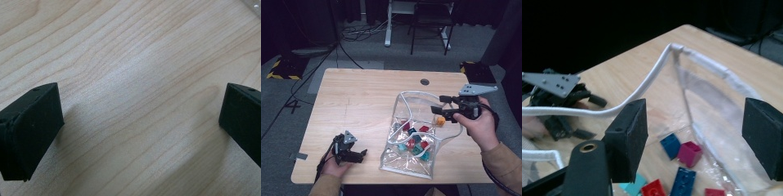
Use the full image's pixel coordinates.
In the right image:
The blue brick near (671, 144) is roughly 3 cm across.
